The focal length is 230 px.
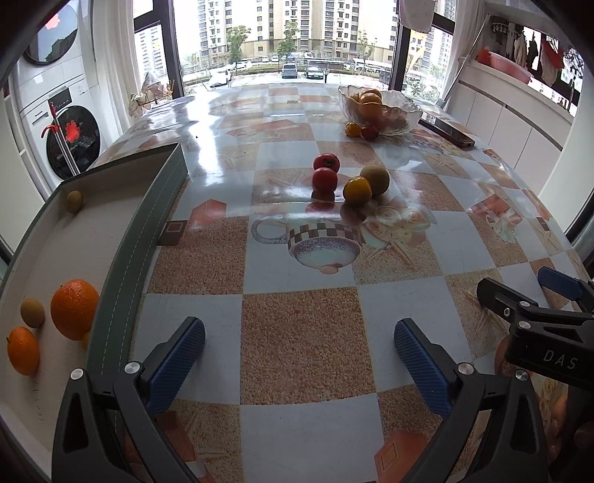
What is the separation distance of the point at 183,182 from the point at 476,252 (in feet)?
0.888

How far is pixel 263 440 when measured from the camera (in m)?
0.078

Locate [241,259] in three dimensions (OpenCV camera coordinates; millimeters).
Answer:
(-37, 3, 142)

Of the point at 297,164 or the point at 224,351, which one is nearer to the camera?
the point at 224,351

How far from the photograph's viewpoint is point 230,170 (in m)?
0.206

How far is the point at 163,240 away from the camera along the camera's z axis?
0.150 meters

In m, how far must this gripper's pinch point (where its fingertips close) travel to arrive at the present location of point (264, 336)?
0.027

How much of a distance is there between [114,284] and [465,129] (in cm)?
62.0

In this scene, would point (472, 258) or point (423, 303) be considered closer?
point (423, 303)

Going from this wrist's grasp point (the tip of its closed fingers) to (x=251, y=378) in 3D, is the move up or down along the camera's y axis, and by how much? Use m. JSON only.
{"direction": "down", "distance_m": 0.026}

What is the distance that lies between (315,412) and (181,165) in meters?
0.221

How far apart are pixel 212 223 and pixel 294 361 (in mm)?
112

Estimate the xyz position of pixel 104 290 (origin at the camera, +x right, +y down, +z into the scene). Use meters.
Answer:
(-0.097, 0.018, 0.082)

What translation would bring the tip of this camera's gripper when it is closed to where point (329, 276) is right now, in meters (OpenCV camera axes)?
(0.018, -0.021, 0.005)

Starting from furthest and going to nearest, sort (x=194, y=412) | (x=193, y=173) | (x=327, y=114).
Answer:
1. (x=327, y=114)
2. (x=193, y=173)
3. (x=194, y=412)

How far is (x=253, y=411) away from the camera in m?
0.088

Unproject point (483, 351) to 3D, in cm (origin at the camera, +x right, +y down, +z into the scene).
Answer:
(11.6, 6.1, 10.0)

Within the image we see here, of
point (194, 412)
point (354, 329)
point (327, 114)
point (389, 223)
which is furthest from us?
point (327, 114)

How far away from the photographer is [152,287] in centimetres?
12.6

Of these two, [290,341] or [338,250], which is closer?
[290,341]

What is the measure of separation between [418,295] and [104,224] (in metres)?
0.266

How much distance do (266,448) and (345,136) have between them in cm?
30.8

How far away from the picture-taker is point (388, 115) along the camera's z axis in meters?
0.235

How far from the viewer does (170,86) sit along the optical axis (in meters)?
1.174

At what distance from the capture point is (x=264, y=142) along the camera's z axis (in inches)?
9.64

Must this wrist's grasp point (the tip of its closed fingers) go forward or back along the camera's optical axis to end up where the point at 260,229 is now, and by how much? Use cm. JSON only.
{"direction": "forward", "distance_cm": 2.7}

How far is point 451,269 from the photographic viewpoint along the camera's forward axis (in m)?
0.138
